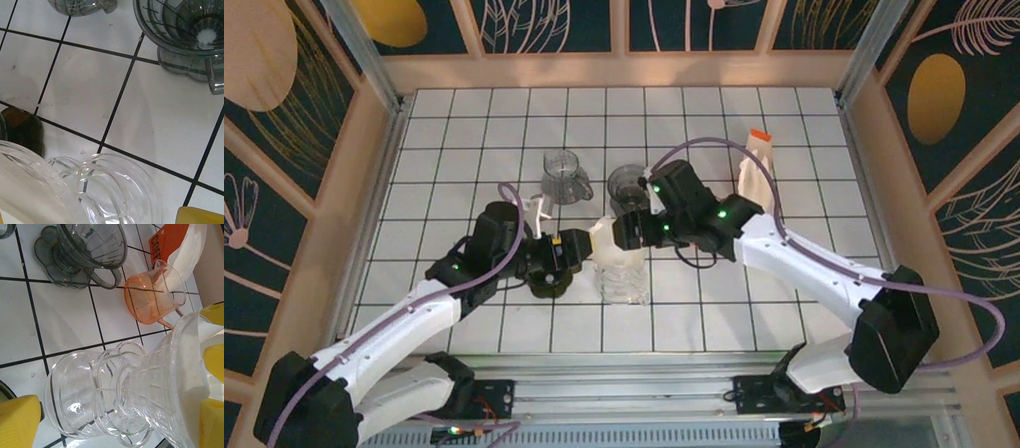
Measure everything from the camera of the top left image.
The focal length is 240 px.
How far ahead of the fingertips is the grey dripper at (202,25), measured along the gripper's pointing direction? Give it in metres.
0.180
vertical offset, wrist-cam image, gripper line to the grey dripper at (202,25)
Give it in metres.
0.067 up
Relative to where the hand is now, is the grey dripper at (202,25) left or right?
right
